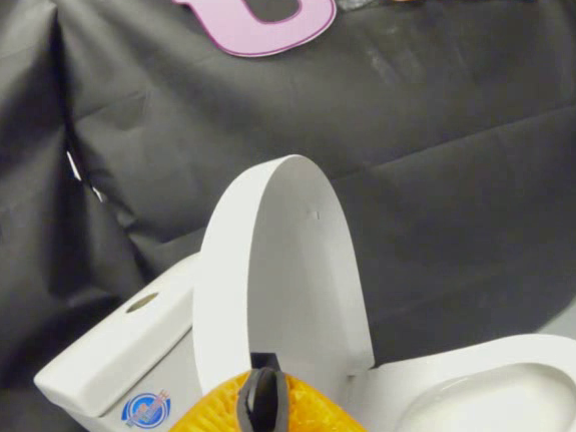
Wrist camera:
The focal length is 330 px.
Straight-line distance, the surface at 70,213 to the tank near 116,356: 39 cm.
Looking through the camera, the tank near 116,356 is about 19 cm away.
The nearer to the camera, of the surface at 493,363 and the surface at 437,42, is the surface at 493,363.
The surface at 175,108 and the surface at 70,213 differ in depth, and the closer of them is the surface at 70,213.
